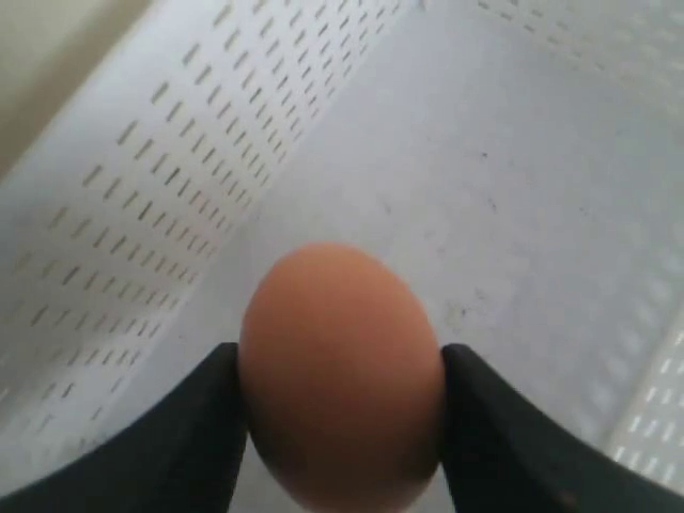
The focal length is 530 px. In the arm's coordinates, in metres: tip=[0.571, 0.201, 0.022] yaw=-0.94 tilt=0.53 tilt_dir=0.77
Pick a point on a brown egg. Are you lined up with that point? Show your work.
Brown egg: at (339, 353)
Spot straight below the gripper: (346, 383)
Error right in the picture ≈ 0.000 m
Error up in the picture ≈ 0.008 m
Picture right, in the arm's axes = (cos(yaw), sin(yaw)) = (cos(-0.94), sin(-0.94)) = (0.590, -0.808)
Picture up, in the arm's axes = (-sin(yaw), cos(yaw)) = (0.808, 0.590)
Move = error right · picture right + error up · picture up = 0.000 · (0.590, -0.808) + 0.008 · (0.808, 0.590) = (0.006, 0.005) m
New position = tip + move = (0.571, 0.201) + (0.006, 0.005) = (0.577, 0.206) m
Length of the move = √(0.006² + 0.005²) = 0.008 m
Lined up (within 0.02 m)? 0.008 < 0.02, so yes
